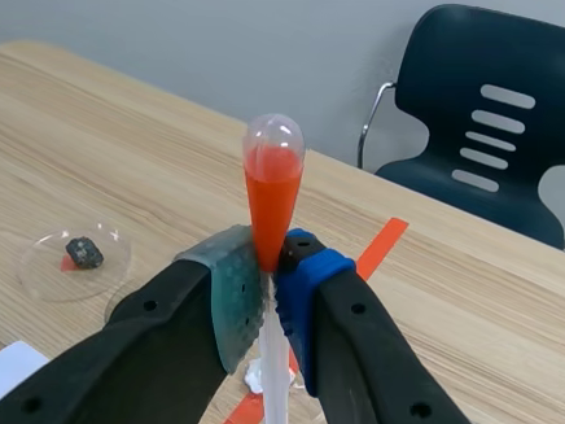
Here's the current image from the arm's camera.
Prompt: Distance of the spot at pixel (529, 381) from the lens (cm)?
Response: Maybe 38 centimetres.

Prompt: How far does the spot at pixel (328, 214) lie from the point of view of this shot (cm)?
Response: It's about 53 centimetres away.

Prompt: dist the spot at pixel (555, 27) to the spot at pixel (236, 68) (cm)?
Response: About 64 centimetres, straight-line.

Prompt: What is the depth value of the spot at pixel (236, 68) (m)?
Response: 1.14 metres.

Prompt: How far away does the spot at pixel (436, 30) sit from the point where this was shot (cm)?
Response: 96 centimetres or so.

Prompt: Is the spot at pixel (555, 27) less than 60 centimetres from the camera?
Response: no

